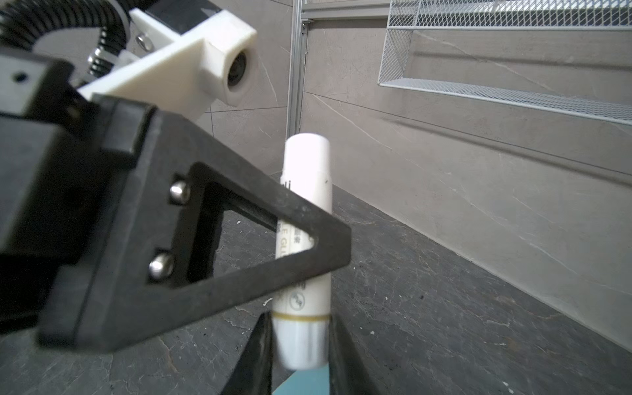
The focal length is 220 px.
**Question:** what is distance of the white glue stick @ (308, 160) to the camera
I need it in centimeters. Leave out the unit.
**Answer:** 10.1

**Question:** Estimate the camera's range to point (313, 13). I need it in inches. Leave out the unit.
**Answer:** 24.0

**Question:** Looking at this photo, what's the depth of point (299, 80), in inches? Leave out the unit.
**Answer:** 28.4

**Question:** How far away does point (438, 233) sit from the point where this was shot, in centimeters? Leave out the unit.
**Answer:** 53.0

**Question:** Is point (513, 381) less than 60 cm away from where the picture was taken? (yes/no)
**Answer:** Yes

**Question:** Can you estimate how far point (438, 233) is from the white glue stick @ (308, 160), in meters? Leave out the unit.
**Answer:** 0.547

